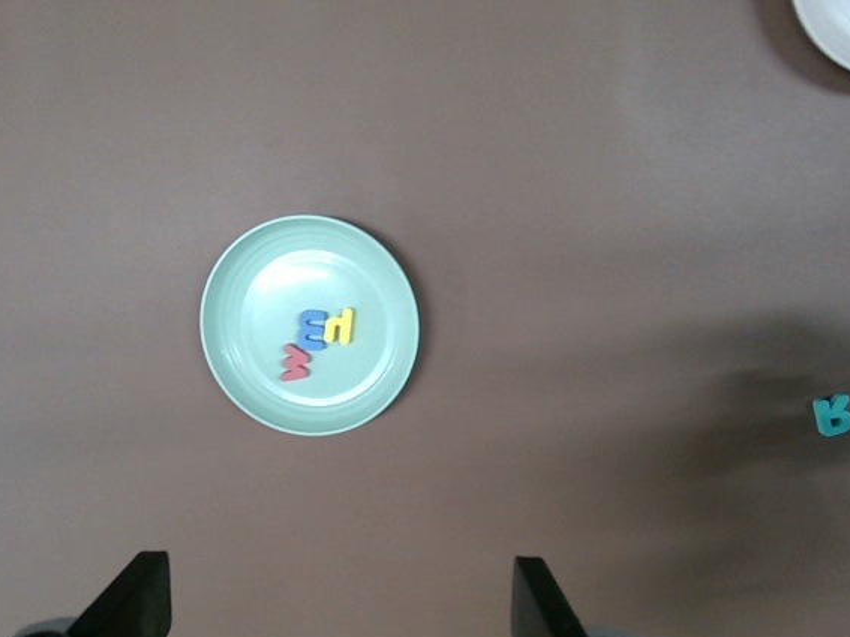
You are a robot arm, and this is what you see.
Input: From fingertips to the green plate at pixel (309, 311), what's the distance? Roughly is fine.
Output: 15 in
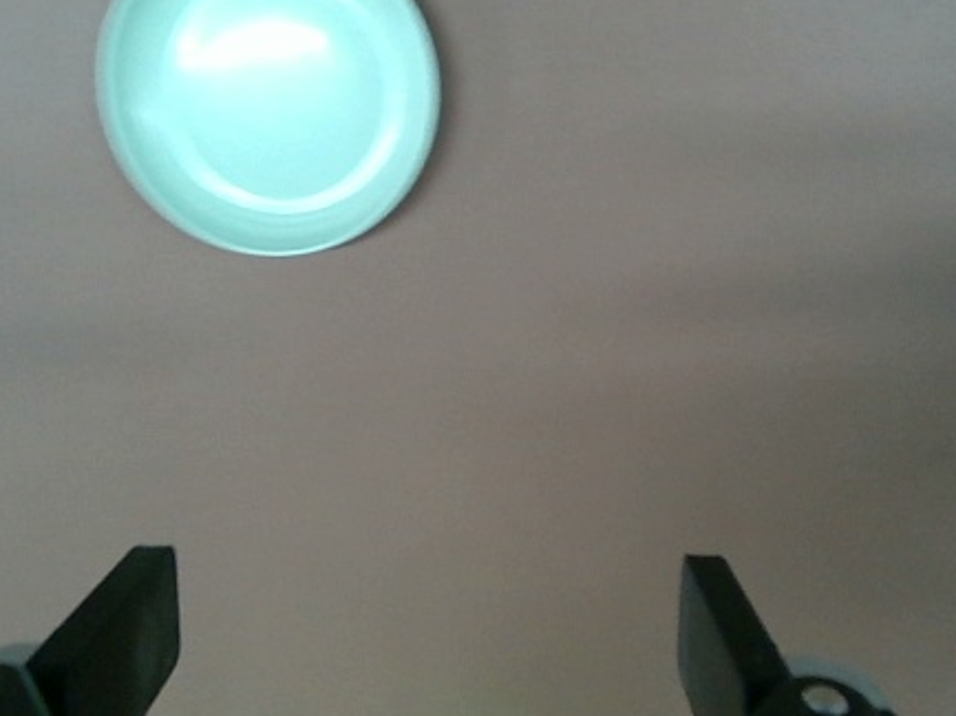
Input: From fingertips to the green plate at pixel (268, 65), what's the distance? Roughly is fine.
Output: 17 in
